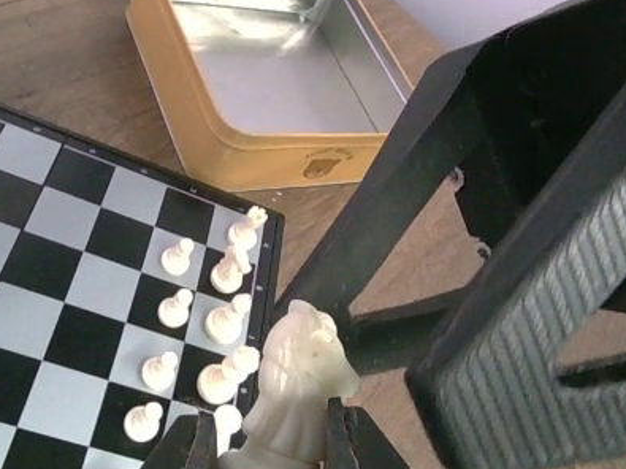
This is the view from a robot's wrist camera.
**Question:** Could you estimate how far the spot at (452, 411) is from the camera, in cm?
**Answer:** 7.2 cm.

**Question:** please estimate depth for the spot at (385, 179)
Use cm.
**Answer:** I'd say 11.9 cm.

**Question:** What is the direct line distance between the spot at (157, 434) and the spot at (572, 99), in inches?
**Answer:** approx 9.1 in

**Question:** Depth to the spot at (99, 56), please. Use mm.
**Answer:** Approximately 420 mm.

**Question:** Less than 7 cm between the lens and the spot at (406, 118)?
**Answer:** nope

